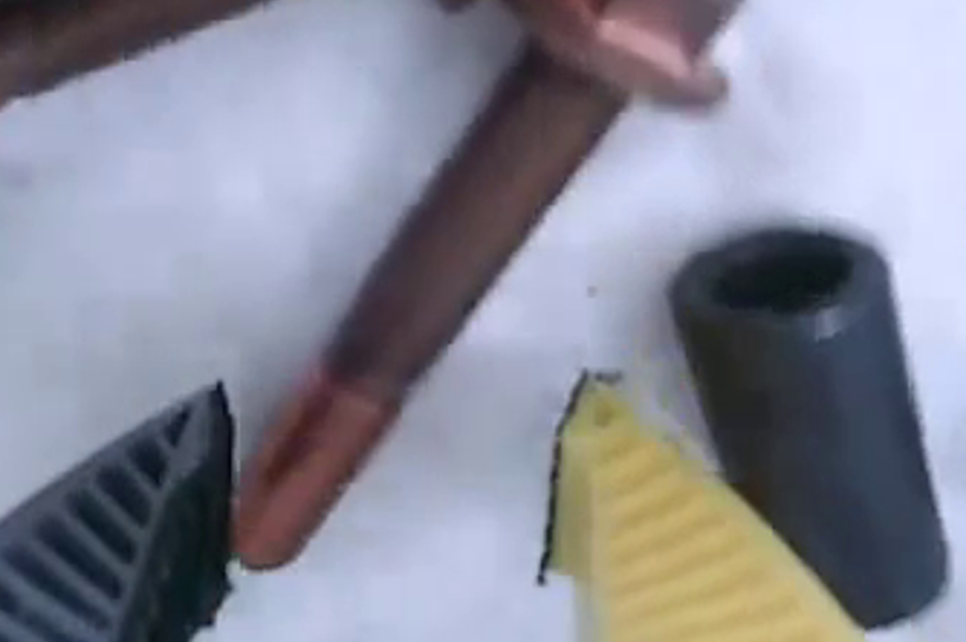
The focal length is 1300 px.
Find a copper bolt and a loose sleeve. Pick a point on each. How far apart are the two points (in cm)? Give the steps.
Copper bolt: pixel (469, 221), depth ≈ 12.1 cm
Loose sleeve: pixel (808, 417), depth ≈ 12.2 cm
Difference across the image ≈ 3.7 cm
Depth difference = 12.2 - 12.1 = 0.1 cm
Straight-line distance = √(difference across the image² + depth difference²) = √(3.7² + 0.1²) = 3.7 cm
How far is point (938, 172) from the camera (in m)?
0.126
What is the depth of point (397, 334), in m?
0.127
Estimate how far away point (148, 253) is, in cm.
13.5
